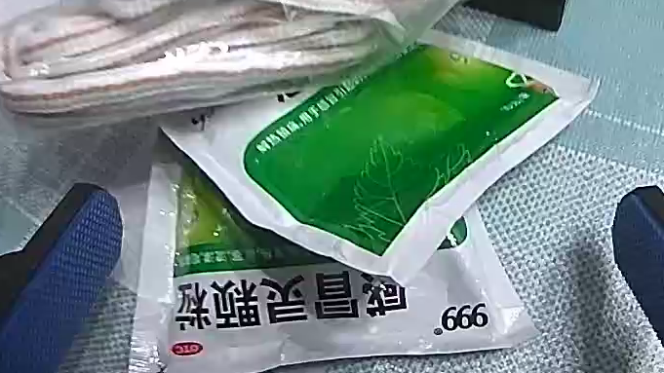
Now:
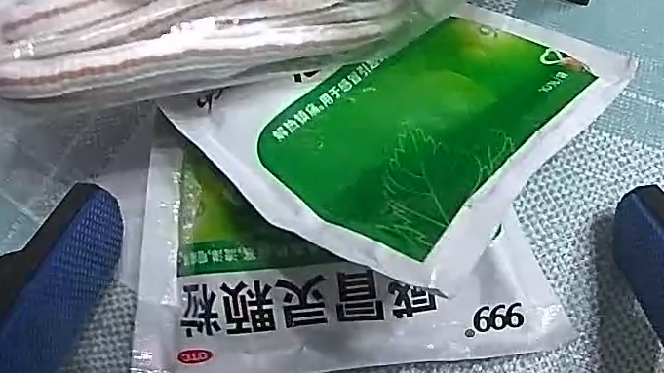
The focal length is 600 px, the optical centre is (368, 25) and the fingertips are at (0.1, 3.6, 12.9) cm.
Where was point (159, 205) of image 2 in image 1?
[159, 213]
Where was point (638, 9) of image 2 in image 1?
[605, 33]
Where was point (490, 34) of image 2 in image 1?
[461, 60]
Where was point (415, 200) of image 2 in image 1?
[380, 205]
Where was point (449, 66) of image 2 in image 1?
[421, 88]
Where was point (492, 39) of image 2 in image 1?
[463, 64]
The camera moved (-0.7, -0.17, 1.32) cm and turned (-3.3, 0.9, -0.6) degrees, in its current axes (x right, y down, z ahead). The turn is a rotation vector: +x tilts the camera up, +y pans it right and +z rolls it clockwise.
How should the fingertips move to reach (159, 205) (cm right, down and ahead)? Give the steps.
In image 1: (159, 213)
Lens distortion: too large to triangulate
Estimated depth ≈ 11.5 cm
Right of the camera ≈ -4.3 cm
Down from the camera ≈ 3.7 cm
From the fingertips = (right, down, depth) - fingertips = (-4.3, 3.7, 11.5) - (0.1, 3.6, 12.9) = (-4.4, 0.1, -1.4) cm
Between the fingers? maybe
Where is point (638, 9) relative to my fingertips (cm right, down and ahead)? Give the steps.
In image 1: (605, 33)
Lens distortion: too large to triangulate
Estimated depth ≈ 15.1 cm
Right of the camera ≈ 7.3 cm
Down from the camera ≈ -0.4 cm
From the fingertips = (right, down, depth) - fingertips = (7.3, -0.4, 15.1) - (0.1, 3.6, 12.9) = (7.2, -4.0, 2.2) cm
Between the fingers? no
